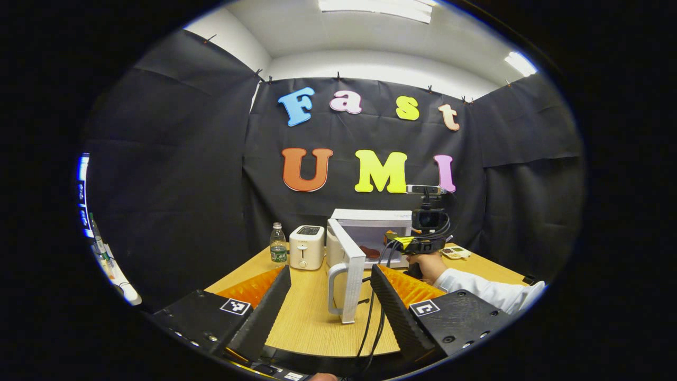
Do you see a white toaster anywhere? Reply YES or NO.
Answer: YES
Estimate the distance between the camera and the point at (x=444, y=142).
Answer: 972 millimetres
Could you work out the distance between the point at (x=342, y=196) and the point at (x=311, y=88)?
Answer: 898 millimetres
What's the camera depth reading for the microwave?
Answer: 612 millimetres
